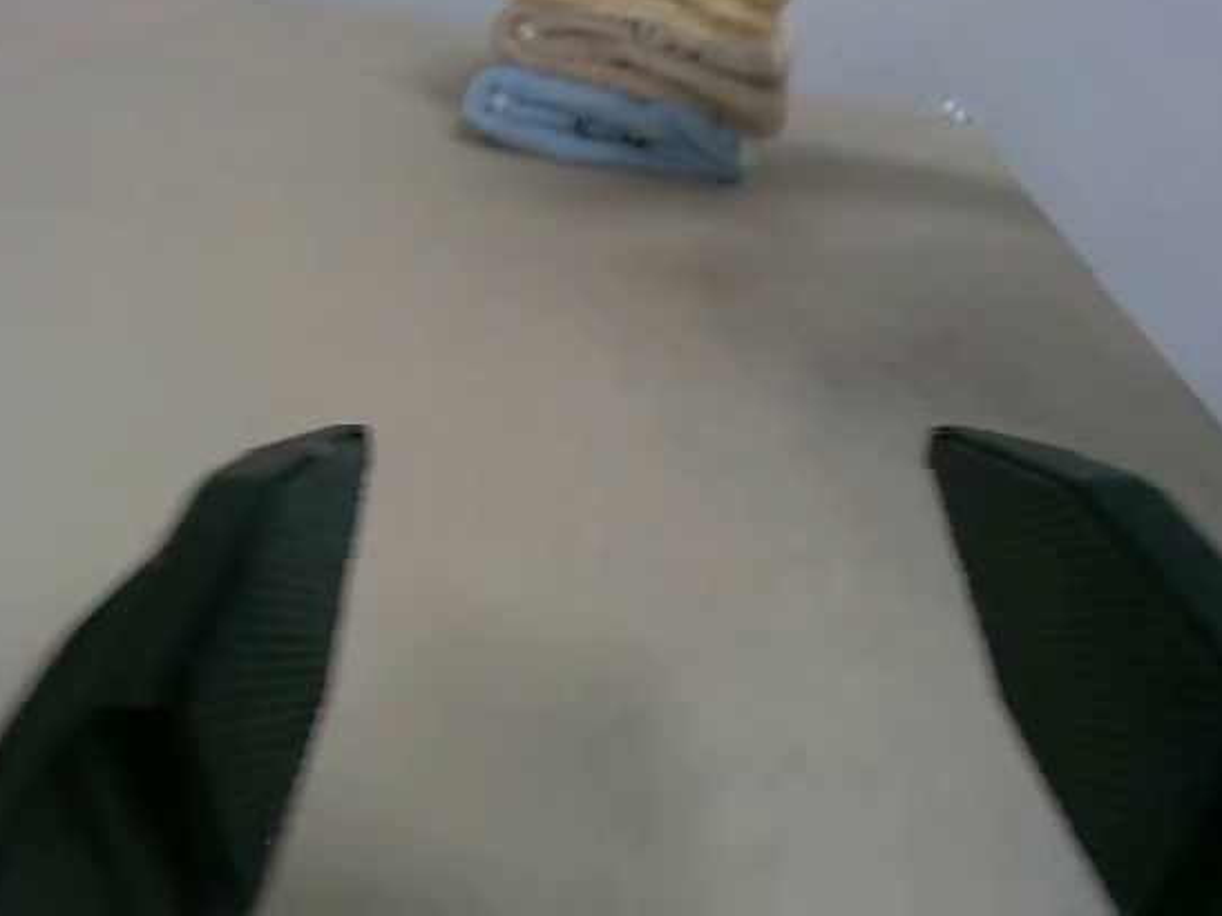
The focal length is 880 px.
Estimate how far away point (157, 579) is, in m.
0.066
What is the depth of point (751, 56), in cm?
40.9
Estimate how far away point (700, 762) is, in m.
0.160
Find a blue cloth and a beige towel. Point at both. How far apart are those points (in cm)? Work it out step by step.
Blue cloth: pixel (606, 121), depth ≈ 43.2 cm
Beige towel: pixel (631, 50), depth ≈ 41.7 cm
Gap in the image plane ≈ 3.2 cm
Depth gap = 43.2 - 41.7 = 1.5 cm
Distance = √(gap in the image plane² + depth gap²) = √(3.2² + 1.5²) = 3.5 cm
